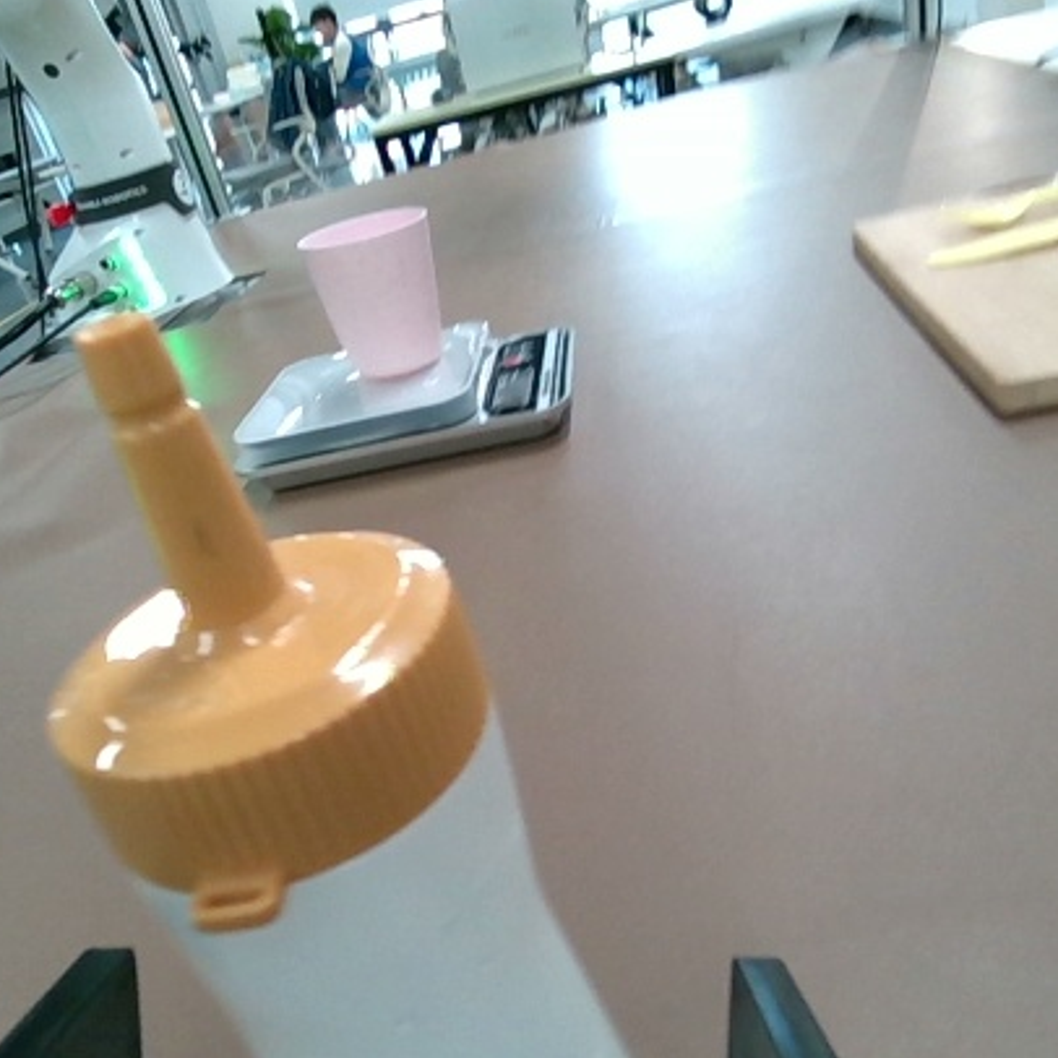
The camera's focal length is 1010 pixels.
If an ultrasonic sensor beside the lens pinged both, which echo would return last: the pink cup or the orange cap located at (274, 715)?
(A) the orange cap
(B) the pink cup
(B) the pink cup
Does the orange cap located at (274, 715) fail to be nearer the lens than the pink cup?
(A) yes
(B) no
(B) no
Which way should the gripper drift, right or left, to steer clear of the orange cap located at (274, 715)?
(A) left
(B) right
(B) right
